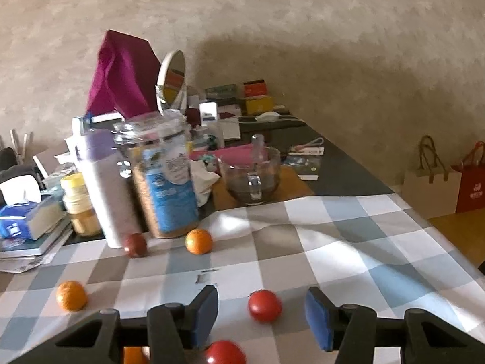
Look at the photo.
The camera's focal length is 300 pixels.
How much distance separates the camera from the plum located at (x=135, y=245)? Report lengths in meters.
Approximately 0.414 m.

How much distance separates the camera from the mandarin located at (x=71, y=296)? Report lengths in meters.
Approximately 0.320 m.

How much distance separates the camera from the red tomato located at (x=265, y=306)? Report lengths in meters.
Approximately 0.292 m.

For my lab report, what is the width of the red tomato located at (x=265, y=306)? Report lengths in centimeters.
Approximately 3.6 cm.

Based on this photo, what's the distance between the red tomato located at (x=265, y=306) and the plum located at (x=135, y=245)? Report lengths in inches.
Approximately 9.1 in.

